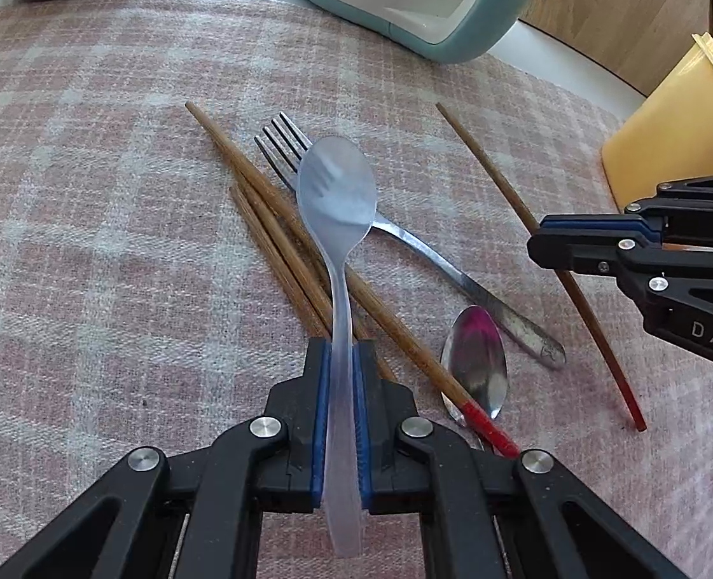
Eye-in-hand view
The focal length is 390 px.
**Distance of the spot at (127, 485) from the lens? Measure in inches. Use a full sentence.**
The depth of the spot at (127, 485) is 2.3 inches.

**Work out how far the spot at (555, 355) is from the spot at (296, 30). Measure in inches. Use a full sentence.**
A straight line from the spot at (555, 355) to the spot at (296, 30) would be 9.3 inches long.

**Work out how far the spot at (296, 30) is from the camera's viewpoint. Measure in inches. Use a full sentence.**
The photo places the spot at (296, 30) at a depth of 7.8 inches.

**Depth of the spot at (484, 206) from the viewer? Measure in inches. Use a full sentence.**
Seen from the camera, the spot at (484, 206) lies at a depth of 7.7 inches.

**is the spot at (151, 289) further away than 10 inches from cam**
No

**the depth at the spot at (605, 349)? Measure in inches. Use a full sentence.**
The camera sees the spot at (605, 349) at a depth of 7.2 inches.

